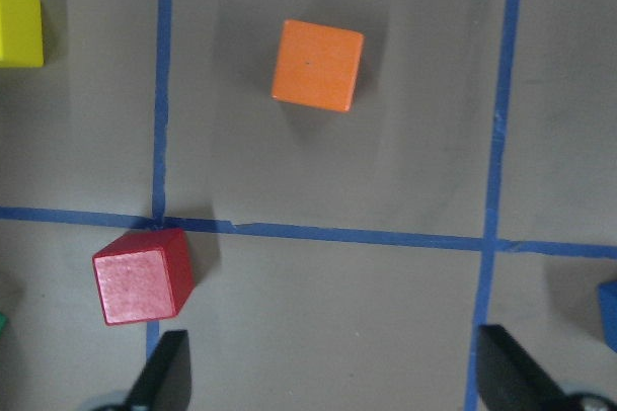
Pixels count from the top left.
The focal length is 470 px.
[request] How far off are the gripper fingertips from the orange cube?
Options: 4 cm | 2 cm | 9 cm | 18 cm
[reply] 18 cm
